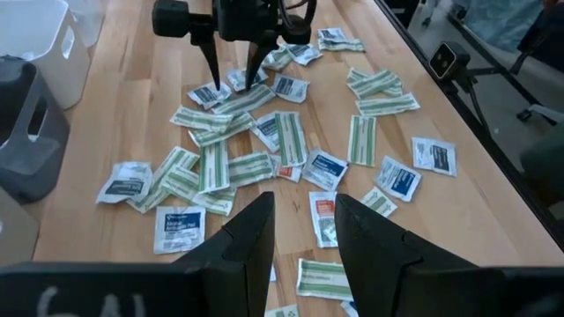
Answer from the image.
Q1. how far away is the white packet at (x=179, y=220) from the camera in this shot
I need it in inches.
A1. Roughly 11.7 in.

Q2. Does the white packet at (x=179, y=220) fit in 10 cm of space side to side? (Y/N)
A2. Y

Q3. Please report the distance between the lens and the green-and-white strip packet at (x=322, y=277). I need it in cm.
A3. It's 27.4 cm away.

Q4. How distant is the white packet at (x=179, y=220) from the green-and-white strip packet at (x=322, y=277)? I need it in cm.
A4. That's roughly 15.6 cm.

